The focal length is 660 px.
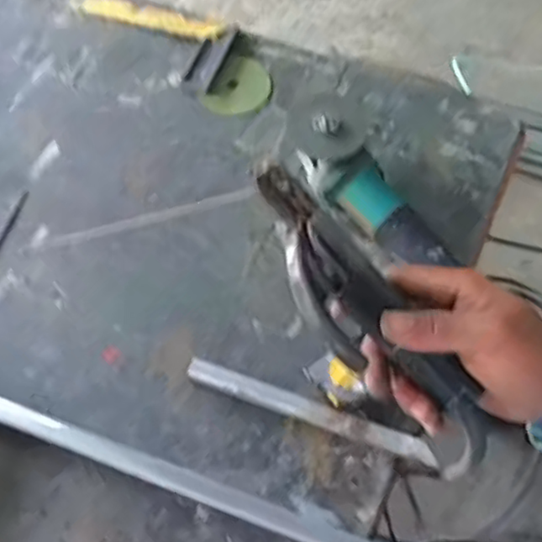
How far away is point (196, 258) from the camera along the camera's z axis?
79.8cm

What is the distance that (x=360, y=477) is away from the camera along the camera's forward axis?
69.0 cm

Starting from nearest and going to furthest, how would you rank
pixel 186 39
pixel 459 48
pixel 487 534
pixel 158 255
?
1. pixel 158 255
2. pixel 186 39
3. pixel 487 534
4. pixel 459 48

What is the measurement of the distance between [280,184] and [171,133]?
20.60 inches

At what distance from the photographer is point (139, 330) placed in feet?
2.498

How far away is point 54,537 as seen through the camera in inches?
26.11

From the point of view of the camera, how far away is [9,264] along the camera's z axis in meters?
0.798

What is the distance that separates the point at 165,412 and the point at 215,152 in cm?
33.8

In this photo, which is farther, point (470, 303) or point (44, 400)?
point (44, 400)

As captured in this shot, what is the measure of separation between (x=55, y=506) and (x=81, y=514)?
0.031 m

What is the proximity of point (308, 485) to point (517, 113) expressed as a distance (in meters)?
1.410

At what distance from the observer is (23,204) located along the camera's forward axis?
2.748ft

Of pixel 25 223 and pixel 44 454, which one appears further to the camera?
pixel 25 223

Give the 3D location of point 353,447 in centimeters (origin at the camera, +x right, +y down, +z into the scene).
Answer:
(8.6, 18.4, 69.6)

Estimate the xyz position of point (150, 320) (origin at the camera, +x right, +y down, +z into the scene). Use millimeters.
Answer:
(-139, 57, 765)

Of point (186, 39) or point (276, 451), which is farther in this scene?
point (186, 39)

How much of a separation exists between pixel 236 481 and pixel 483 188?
0.469 meters

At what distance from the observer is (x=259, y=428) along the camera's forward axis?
0.708m

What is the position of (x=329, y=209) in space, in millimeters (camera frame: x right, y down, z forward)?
(73, -77, 828)

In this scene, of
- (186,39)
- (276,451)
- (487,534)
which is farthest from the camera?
(487,534)

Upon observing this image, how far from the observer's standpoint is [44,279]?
78.5 cm

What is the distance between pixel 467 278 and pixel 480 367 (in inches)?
2.16

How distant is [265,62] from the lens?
0.934m
